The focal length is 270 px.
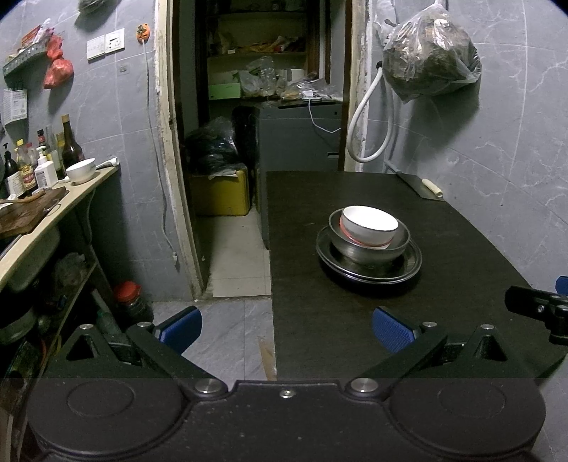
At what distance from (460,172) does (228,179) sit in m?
1.560

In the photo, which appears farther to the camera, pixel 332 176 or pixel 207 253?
pixel 207 253

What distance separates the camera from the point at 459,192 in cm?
57.0

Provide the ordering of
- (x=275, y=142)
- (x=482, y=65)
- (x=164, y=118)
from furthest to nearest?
(x=275, y=142) > (x=164, y=118) > (x=482, y=65)

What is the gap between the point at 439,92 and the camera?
0.506 metres

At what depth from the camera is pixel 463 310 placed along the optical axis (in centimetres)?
31.6

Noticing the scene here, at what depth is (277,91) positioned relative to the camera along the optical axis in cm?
183.4

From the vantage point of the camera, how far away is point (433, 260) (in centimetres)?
41.4

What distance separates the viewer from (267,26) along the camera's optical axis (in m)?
1.553

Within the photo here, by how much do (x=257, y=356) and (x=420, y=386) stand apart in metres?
1.109

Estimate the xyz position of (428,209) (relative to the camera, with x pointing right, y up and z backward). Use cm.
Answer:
(34.3, 8.8, -57.9)

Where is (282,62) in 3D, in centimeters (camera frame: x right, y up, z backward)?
(-4.3, 146.9, -177.2)

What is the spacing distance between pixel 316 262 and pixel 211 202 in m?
1.676

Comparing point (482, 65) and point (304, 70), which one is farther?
point (304, 70)

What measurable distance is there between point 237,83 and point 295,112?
883mm

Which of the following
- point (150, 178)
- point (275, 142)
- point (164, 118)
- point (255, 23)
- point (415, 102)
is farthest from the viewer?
point (255, 23)

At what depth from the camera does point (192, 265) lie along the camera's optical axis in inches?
47.59

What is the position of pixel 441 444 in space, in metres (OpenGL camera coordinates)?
(0.031, -0.040, -0.035)

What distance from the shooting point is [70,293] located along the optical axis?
2.536ft

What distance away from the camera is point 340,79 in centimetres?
133.2

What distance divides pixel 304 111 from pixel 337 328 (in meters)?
1.192

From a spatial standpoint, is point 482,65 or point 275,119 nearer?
point 482,65

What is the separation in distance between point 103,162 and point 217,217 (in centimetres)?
116.9
